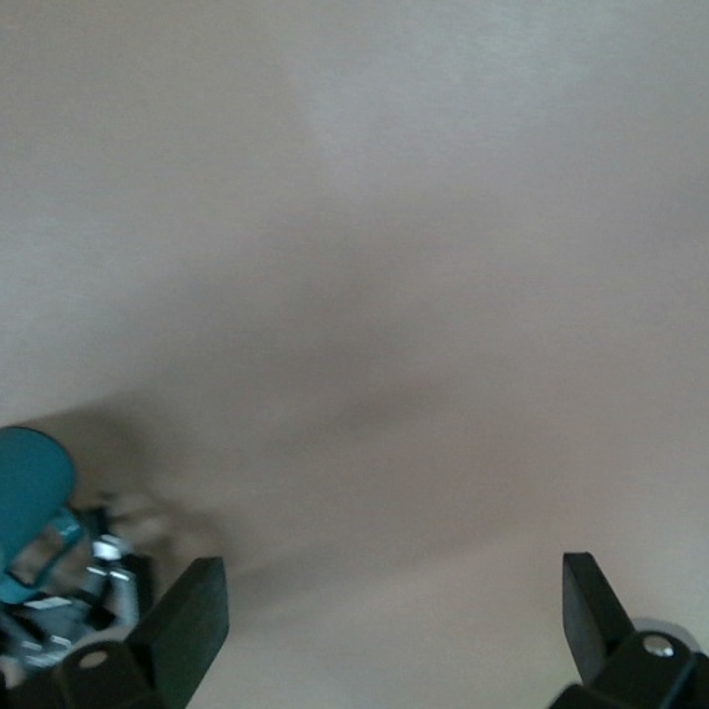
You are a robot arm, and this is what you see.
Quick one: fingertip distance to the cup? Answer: 350mm.
